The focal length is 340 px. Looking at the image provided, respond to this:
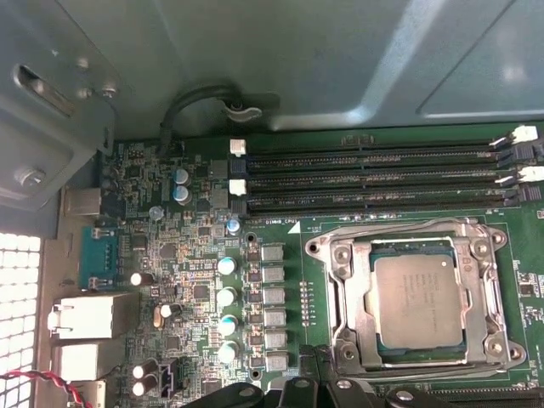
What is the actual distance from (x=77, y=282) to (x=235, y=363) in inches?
3.38

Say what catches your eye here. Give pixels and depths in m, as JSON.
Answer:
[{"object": "cpu cover", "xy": [344, 281], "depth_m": 0.165}, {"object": "green motherboard", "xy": [196, 281], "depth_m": 0.172}]

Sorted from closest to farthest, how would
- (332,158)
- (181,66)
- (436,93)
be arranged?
(181,66) → (436,93) → (332,158)

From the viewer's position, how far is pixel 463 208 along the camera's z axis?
17.4 centimetres

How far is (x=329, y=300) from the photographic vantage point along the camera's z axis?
0.165 metres

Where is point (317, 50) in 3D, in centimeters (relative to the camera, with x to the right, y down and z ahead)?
(1.7, -5.9, 12.6)

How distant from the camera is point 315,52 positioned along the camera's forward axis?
0.416 feet

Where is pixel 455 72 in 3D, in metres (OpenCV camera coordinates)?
(0.075, -0.055, 0.137)

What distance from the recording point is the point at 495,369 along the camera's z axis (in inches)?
6.24

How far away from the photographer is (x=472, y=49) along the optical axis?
12.2 cm

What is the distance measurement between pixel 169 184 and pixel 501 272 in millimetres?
177

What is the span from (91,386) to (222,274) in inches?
2.98

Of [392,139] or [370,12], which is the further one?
[392,139]

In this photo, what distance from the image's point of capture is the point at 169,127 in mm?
155

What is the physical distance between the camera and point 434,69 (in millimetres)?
134

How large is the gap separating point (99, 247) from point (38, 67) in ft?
0.312

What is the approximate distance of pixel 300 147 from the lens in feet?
0.595

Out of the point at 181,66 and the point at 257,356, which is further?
the point at 257,356
